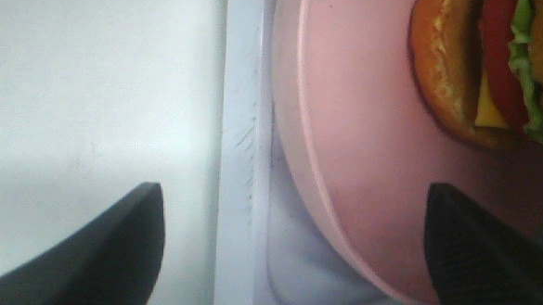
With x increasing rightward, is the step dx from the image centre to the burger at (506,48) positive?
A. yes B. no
A. yes
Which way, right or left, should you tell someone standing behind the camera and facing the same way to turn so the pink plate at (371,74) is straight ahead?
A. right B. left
A. right
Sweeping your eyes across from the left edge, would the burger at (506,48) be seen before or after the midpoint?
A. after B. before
A. after
